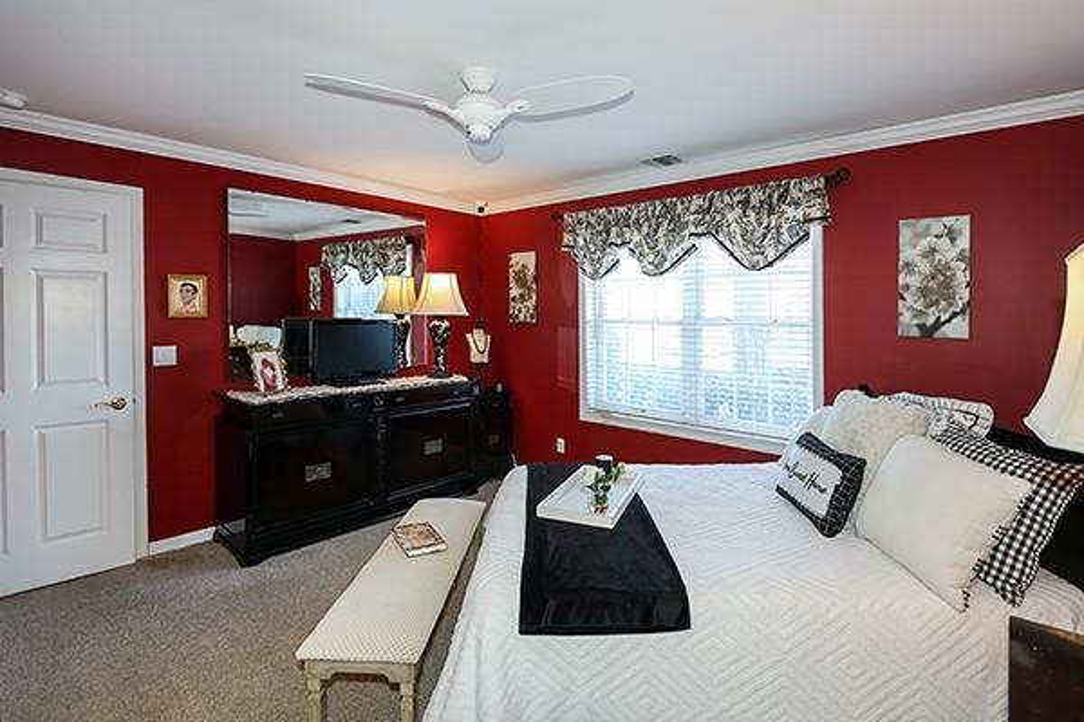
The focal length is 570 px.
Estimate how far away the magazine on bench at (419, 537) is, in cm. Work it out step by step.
Endpoints: (395, 542), (442, 536)
Actual size ~ 19.6 cm
Size in pixels = sqrt((442 - 395)**2 + (542 - 536)**2) = 47 px
Distance = focal length * actual size / size in pixels = 570 * 19.6 / 47 = 237.7 cm
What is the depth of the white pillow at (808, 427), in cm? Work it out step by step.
Endpoints: (832, 407), (779, 464)
Actual size ~ 37.3 cm
Size in pixels = sqrt((832 - 779)**2 + (464 - 407)**2) = 78 px
Distance = focal length * actual size / size in pixels = 570 * 37.3 / 78 = 272.6 cm
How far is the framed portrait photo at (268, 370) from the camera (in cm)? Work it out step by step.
Endpoints: (268, 348), (268, 392)
Actual size ~ 28.1 cm
Size in pixels = 392 - 348 = 44 px
Distance = focal length * actual size / size in pixels = 570 * 28.1 / 44 = 364.0 cm
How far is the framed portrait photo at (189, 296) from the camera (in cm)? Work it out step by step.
Endpoints: (187, 274), (187, 318)
Actual size ~ 27.2 cm
Size in pixels = 318 - 274 = 44 px
Distance = focal length * actual size / size in pixels = 570 * 27.2 / 44 = 352.4 cm
